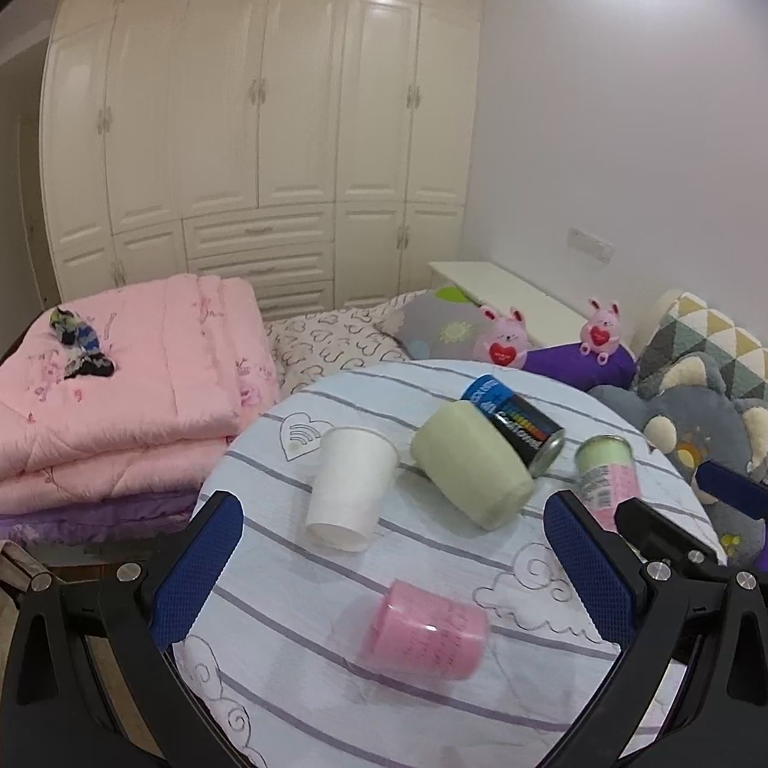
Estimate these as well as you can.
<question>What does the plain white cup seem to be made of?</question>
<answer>It looks like it is made of paper.</answer>
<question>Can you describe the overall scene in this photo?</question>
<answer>A bedroom is seen from behind a black gripper, with cups and drink cans on a round cloth-covered table in front. Folded pink bedding lies to the left, and soft toys and cushions are on the right. Tall cream-white cupboards line the back of the room.</answer>
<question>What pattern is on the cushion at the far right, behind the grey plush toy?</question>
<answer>It has a pattern of triangles in colours such as white, yellow and grey-green.</answer>
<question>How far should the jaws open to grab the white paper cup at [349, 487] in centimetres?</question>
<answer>5.8 cm</answer>
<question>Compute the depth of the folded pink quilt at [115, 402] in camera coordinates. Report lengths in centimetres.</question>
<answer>61.8 cm</answer>
